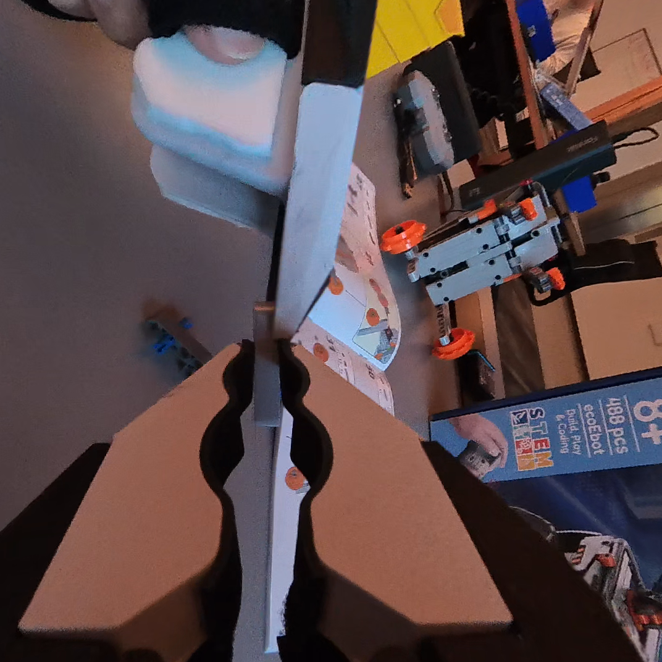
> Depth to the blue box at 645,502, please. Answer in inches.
Its depth is about 12.8 in.
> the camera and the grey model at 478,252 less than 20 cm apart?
Nope.
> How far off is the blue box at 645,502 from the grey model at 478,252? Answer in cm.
That's roughly 23.9 cm.
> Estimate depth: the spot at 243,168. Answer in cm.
It's 13.8 cm away.
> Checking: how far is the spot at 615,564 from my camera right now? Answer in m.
Looks like 0.316 m.
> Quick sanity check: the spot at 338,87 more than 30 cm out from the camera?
Nope.
